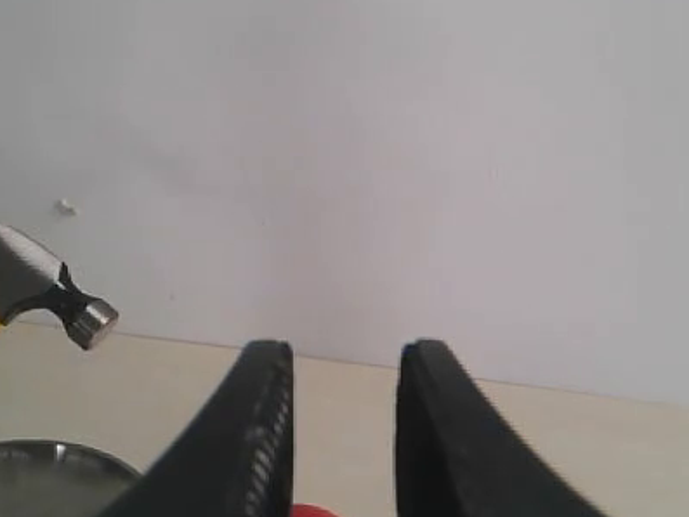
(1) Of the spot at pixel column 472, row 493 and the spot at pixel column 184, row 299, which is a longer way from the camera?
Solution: the spot at pixel column 184, row 299
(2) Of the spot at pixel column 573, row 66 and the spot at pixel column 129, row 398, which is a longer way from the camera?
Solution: the spot at pixel column 129, row 398
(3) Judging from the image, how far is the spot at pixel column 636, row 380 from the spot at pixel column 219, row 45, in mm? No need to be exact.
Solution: 411 mm
